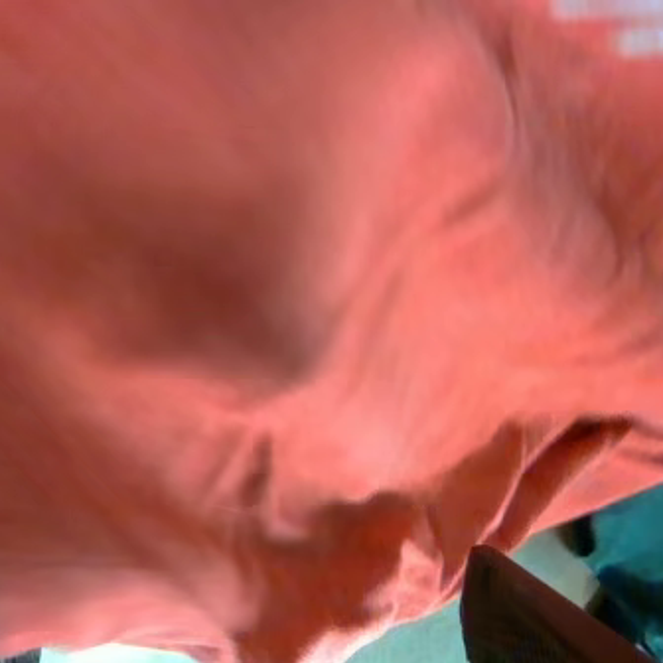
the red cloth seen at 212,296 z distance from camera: 10.2 centimeters.
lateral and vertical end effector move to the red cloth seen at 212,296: Left by 0.6 centimeters, up by 3.6 centimeters.
